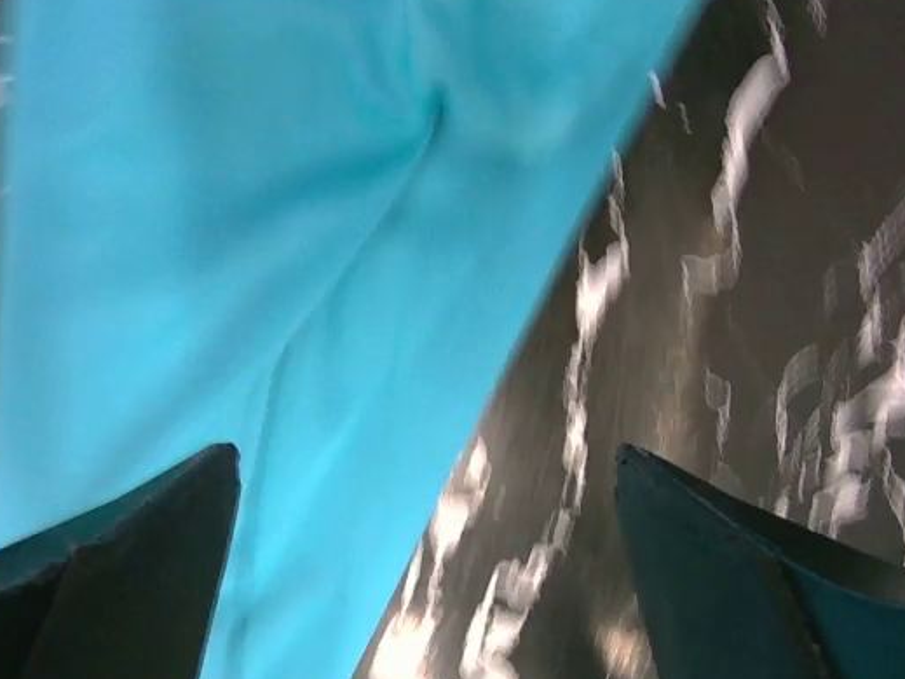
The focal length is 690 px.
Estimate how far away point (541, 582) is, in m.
0.294
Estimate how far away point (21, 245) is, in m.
0.243
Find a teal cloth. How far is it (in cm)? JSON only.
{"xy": [300, 178], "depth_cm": 23.2}
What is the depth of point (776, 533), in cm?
9.5
